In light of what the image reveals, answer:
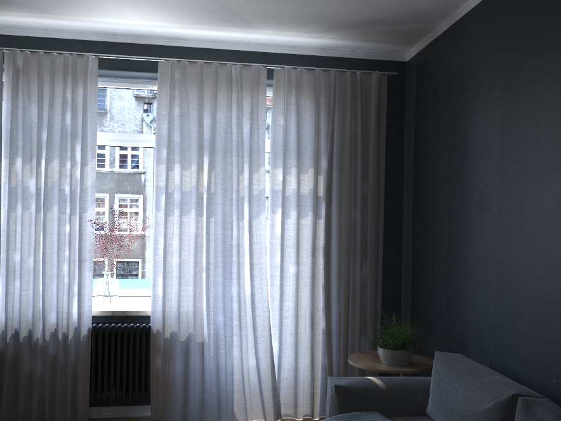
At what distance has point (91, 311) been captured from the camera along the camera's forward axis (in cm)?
427

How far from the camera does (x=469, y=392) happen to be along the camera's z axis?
2.76 m

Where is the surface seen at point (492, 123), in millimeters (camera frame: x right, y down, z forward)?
(1257, -514, 3321)

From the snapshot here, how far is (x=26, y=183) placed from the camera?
4.18 metres

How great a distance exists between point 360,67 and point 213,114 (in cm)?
133

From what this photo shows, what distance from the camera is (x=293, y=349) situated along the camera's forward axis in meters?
4.44

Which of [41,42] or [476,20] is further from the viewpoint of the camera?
[41,42]

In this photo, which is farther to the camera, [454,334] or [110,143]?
[110,143]

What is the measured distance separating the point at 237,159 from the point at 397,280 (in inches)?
66.6

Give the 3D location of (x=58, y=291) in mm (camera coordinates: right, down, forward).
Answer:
(-1637, 600, 4173)

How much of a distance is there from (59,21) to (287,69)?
1.72 meters

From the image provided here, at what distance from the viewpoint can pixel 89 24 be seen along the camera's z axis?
4.27 metres

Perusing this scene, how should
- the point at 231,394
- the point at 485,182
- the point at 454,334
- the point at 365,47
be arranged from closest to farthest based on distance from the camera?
the point at 485,182
the point at 454,334
the point at 231,394
the point at 365,47

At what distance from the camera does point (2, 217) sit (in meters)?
4.17

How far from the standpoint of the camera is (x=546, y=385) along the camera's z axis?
8.92 feet

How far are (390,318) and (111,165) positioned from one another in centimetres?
266

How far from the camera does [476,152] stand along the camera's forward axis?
3.51m

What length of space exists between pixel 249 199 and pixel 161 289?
0.97 meters

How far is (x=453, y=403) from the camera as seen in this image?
2843 millimetres

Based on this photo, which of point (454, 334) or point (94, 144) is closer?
point (454, 334)

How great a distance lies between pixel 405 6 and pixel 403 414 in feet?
8.58

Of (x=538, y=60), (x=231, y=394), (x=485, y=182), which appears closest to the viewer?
(x=538, y=60)

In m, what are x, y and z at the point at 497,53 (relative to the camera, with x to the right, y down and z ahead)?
(1.27, -0.92, 3.30)
